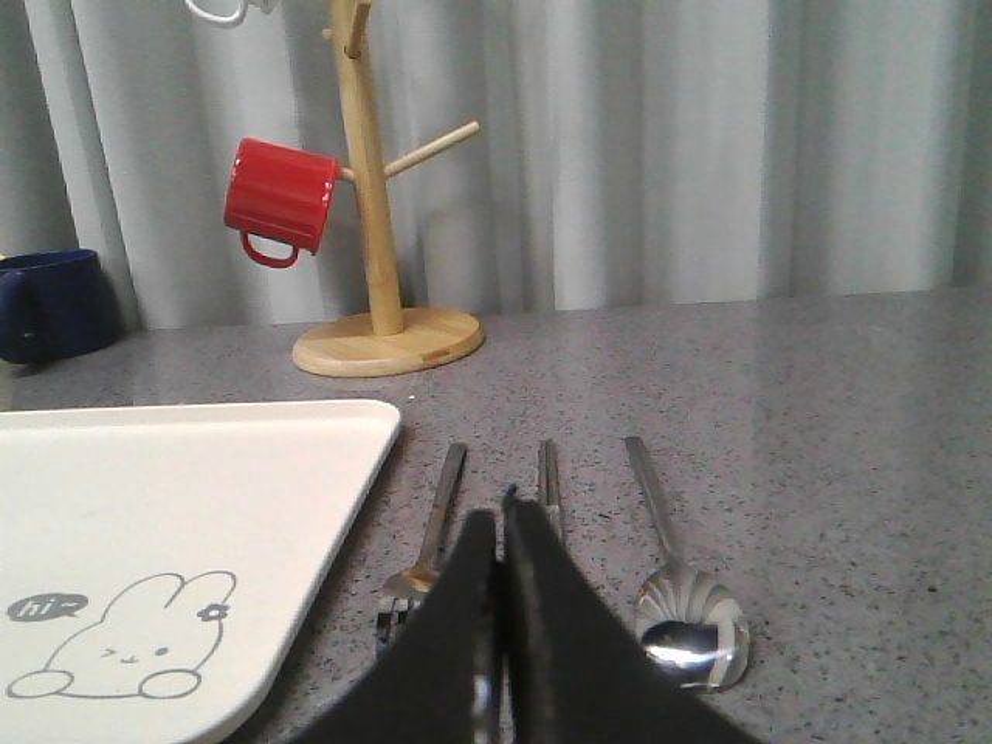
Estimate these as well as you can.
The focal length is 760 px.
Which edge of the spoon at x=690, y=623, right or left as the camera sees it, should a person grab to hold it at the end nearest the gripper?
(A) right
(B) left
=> (B) left
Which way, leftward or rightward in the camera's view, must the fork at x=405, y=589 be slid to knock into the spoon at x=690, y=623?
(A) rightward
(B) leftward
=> (A) rightward
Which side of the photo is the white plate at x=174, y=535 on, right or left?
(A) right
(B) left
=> (B) left
